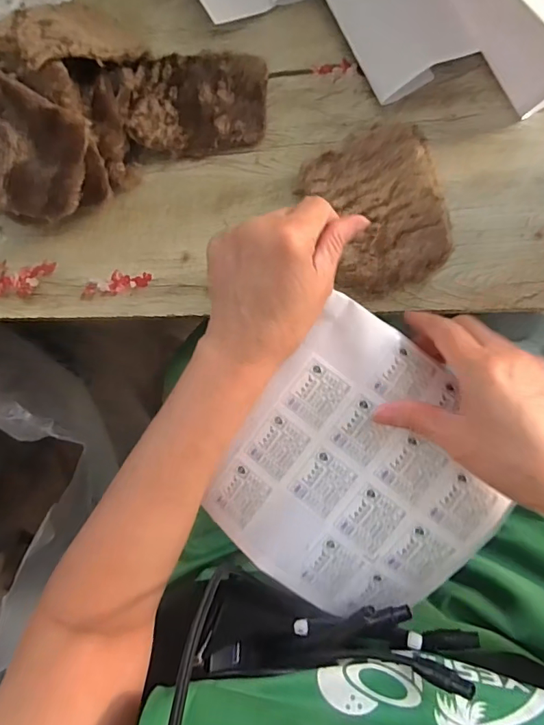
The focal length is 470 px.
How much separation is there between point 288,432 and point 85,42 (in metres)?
0.36

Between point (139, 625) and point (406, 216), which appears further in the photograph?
point (406, 216)

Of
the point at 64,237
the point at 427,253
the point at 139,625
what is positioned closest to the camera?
the point at 139,625

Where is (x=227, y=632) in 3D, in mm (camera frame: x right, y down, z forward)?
(-31, 191, 333)

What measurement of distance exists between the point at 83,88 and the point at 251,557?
42.5cm

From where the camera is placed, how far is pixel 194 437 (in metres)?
0.29

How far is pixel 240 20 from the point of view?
0.43 metres

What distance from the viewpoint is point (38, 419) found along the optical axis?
1.537 feet

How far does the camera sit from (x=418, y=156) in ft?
1.24

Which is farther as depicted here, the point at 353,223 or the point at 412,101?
the point at 412,101

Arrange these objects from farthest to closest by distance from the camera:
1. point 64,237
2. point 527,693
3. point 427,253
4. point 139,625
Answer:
point 64,237 → point 427,253 → point 139,625 → point 527,693

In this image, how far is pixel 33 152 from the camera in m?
0.37

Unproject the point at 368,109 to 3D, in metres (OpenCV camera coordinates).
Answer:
(0.084, -0.219, 0.406)

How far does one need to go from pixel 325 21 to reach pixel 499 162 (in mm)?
199

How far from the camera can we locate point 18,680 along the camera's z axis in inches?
10.39

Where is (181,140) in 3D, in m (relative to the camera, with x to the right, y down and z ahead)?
(-0.081, -0.198, 0.419)

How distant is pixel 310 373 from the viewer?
0.33m

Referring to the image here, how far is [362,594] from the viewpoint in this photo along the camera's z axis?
326mm

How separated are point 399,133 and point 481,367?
0.23 meters

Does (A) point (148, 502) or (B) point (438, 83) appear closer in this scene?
(A) point (148, 502)

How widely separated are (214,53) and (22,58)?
16.1 centimetres

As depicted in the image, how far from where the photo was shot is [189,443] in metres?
0.29

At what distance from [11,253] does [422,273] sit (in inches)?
15.01
